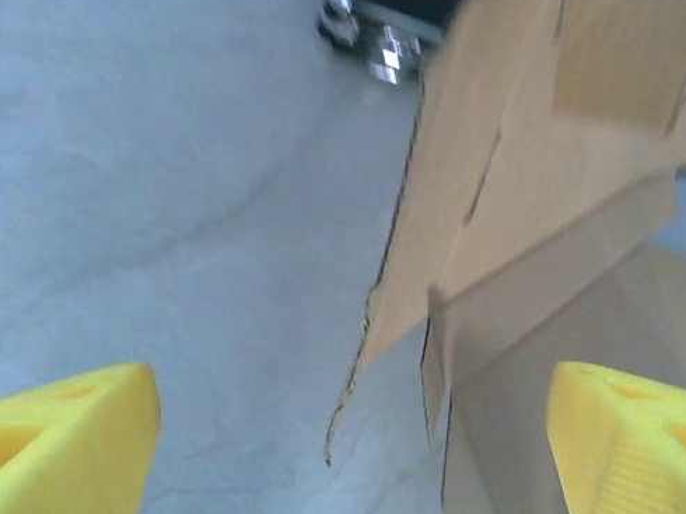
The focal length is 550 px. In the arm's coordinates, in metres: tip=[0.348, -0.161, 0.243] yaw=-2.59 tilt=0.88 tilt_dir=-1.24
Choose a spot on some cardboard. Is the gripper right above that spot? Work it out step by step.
Cardboard: pixel (641, 322)
Spot straight below the gripper: (244, 409)
Offset right in the picture ≈ 0.260 m
Offset up in the picture ≈ 0.052 m
Picture right, in the arm's axes = (cos(yaw), sin(yaw)) = (cos(-2.59), sin(-2.59)) = (-0.852, -0.524)
Picture up, in the arm's axes = (-sin(yaw), cos(yaw)) = (0.524, -0.852)
Move = offset right × picture right + offset up × picture up = 0.260 × (-0.852, -0.524) + 0.052 × (0.524, -0.852) = (-0.194, -0.181) m
Target = tip + move = (0.348, -0.161) + (-0.194, -0.181) = (0.154, -0.342) m
Length of the move = √((-0.194)² + (-0.181)²) = 0.265 m
Lined up (within 0.02 m)? 0.265 ≥ 0.02, so no
